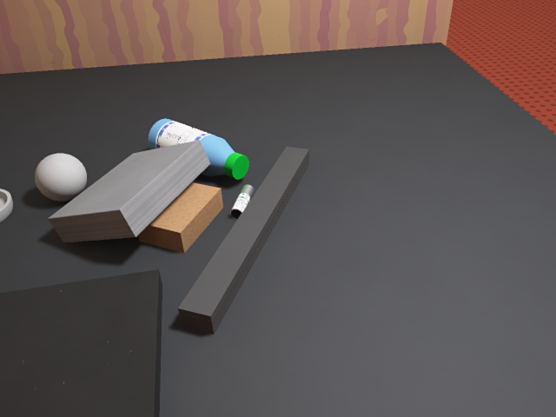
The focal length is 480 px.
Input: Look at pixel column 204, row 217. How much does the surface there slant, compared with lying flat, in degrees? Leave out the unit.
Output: 90
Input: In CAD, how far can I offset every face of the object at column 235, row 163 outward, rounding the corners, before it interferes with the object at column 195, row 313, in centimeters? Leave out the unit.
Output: 3.0
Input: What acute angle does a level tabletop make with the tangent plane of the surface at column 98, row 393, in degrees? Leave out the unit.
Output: 0
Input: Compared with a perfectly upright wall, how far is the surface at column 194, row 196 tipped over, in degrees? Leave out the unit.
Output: 90
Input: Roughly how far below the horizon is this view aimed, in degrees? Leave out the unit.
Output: 35
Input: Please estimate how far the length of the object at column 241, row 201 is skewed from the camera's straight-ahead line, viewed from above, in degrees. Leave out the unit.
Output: 14
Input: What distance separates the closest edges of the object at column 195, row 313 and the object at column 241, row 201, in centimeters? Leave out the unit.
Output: 0.7
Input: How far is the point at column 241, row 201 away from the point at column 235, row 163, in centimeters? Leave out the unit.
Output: 5.3
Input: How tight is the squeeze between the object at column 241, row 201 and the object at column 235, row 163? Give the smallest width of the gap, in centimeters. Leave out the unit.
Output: 1.5
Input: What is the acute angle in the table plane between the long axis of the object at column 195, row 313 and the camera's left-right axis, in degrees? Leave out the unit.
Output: 71
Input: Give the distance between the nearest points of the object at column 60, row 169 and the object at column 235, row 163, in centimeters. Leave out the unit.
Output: 9.0
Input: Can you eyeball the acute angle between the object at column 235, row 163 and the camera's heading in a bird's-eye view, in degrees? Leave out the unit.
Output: 50
